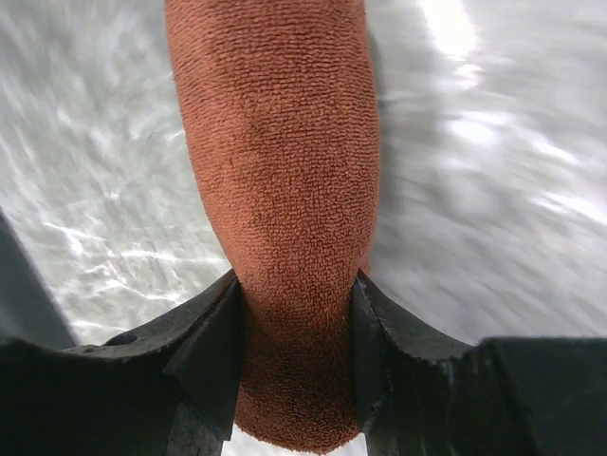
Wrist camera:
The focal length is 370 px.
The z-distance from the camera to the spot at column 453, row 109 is 15cm.
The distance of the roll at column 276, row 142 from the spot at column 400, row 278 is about 10cm.
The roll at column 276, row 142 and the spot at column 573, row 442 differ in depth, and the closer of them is the spot at column 573, row 442.
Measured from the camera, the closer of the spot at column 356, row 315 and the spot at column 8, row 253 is the spot at column 356, row 315.
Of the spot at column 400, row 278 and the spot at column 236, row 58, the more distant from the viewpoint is the spot at column 400, row 278.
